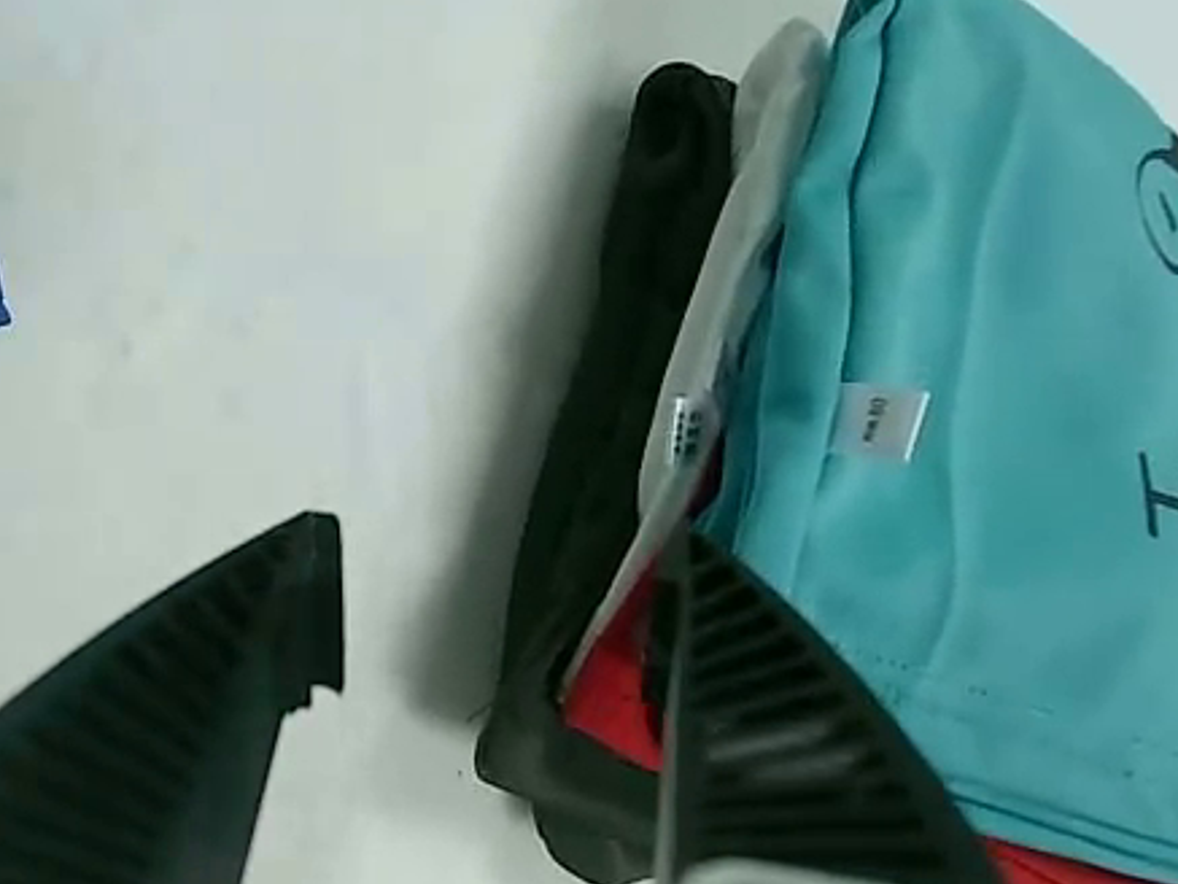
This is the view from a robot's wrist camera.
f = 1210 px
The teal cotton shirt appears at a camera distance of 25 cm.
